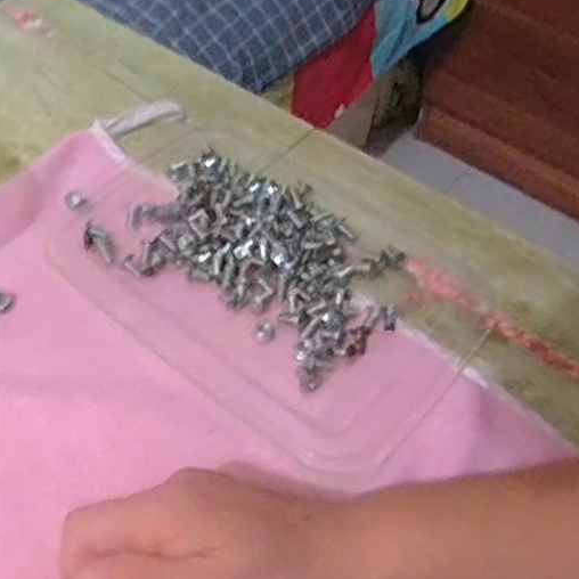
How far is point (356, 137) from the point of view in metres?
1.906

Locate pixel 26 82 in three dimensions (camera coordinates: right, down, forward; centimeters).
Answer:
(-19.3, -15.1, 48.4)

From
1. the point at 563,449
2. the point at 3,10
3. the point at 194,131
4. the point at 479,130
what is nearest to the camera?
the point at 563,449

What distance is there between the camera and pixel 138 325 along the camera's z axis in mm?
347

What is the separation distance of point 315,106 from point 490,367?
2.561 ft

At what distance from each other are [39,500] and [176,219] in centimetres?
17.6

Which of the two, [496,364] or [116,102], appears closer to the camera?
[496,364]

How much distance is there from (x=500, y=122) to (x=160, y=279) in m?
1.356

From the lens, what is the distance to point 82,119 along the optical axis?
462 millimetres

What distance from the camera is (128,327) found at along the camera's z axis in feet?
1.136

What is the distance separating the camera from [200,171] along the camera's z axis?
1.361 ft

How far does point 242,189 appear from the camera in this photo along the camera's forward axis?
0.402 metres

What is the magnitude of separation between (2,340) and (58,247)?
0.065 meters

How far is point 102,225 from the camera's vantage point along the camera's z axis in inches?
15.21

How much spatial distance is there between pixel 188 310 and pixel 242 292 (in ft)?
0.100

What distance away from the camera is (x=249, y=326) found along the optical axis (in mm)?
349

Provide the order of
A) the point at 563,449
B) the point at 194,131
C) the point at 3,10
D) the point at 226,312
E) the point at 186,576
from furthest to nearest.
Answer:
the point at 3,10, the point at 194,131, the point at 226,312, the point at 563,449, the point at 186,576

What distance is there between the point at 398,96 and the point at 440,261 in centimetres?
148.9

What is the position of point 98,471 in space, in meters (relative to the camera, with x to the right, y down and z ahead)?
(-0.090, 0.085, 0.301)

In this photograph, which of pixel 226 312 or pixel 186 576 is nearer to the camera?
pixel 186 576

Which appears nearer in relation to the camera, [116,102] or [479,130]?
[116,102]

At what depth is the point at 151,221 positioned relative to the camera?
0.389 m

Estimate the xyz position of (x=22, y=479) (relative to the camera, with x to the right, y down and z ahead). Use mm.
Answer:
(-124, 88, 294)
